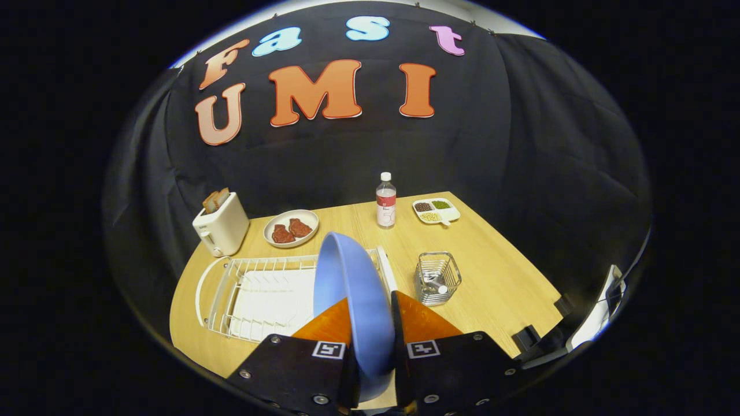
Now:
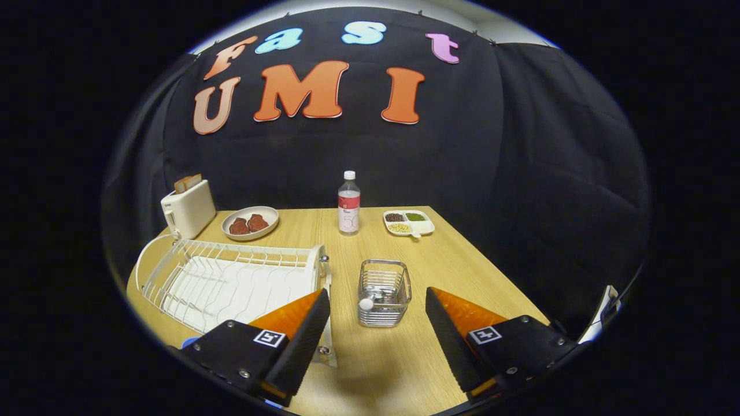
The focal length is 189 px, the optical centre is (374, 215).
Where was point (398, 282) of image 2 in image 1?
[444, 268]
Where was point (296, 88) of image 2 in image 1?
[311, 90]
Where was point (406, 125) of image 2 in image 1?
[423, 118]
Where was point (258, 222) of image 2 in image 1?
[299, 226]
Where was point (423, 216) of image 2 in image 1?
[447, 203]
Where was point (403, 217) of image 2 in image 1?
[431, 206]
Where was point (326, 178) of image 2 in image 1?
[354, 176]
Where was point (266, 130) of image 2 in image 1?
[285, 135]
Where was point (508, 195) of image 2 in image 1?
[519, 179]
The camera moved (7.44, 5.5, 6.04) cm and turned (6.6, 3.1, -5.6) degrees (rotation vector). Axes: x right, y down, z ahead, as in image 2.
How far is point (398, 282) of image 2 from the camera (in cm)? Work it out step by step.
Match in image 1: (444, 268)
Lens distortion: too large to triangulate
Depth ≈ 28.5 cm
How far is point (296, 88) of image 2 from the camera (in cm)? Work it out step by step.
Match in image 1: (311, 90)
Lens distortion: too large to triangulate
Depth ≈ 49.5 cm
